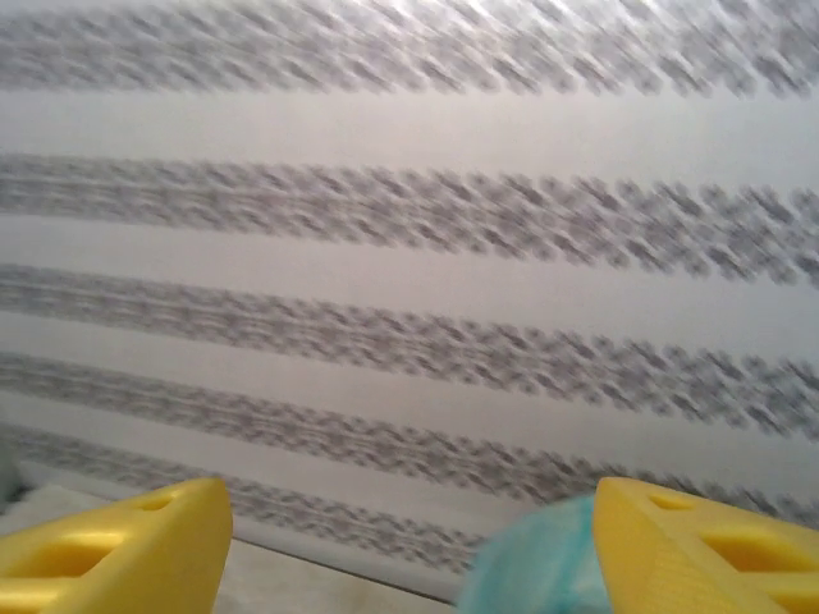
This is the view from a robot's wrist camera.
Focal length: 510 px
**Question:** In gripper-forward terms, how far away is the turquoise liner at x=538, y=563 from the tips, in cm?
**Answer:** around 17.0 centimetres

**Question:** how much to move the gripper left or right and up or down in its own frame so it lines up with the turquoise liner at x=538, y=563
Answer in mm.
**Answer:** 90 millimetres to the right, then 239 millimetres down

